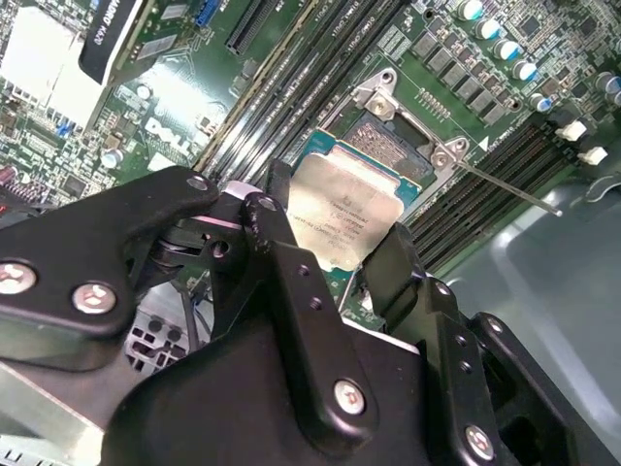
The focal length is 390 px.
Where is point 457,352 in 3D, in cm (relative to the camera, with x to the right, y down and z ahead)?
(3.4, 2.8, 8.9)

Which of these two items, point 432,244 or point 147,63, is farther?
point 432,244

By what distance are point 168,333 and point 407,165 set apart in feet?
0.759

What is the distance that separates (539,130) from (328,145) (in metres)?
0.137

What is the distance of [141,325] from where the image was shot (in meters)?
0.305

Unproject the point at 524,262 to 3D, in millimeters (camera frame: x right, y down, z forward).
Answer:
(125, 18, 221)

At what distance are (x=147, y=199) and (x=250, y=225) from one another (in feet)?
0.087

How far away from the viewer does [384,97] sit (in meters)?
0.195

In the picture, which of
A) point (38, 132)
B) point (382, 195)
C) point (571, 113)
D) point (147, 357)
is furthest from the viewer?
point (147, 357)

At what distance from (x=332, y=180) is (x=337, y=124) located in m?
0.081

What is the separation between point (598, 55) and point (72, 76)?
0.260 m

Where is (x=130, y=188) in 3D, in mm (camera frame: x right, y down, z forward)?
(-41, -10, 88)

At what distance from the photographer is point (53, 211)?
7.1 cm

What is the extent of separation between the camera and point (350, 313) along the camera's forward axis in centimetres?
28.3

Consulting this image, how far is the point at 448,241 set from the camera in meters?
0.245

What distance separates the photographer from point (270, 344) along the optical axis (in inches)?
2.87

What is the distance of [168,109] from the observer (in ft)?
0.675

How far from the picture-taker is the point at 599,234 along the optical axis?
7.63 inches

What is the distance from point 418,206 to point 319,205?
0.112m

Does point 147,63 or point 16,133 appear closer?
point 147,63

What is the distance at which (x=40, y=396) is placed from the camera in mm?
53

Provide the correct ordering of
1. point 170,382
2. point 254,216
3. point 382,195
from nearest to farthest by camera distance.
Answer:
point 170,382
point 254,216
point 382,195

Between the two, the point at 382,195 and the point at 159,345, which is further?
the point at 159,345
